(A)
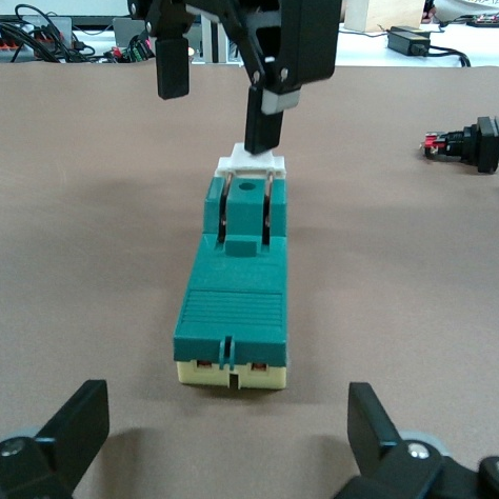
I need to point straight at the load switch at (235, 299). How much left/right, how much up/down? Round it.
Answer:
right 0.00 m and up 0.04 m
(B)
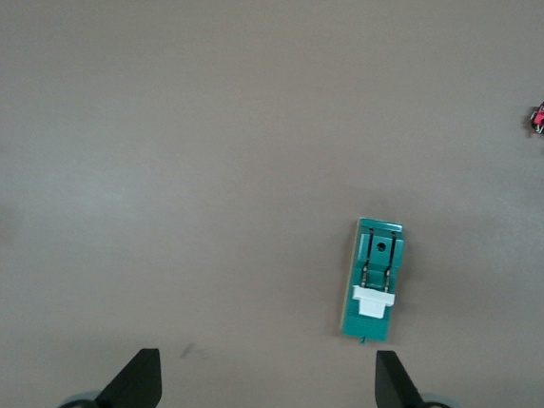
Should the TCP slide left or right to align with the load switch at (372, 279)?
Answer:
right
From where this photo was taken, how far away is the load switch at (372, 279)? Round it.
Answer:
0.36 m
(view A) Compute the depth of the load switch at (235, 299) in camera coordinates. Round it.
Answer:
0.17 m
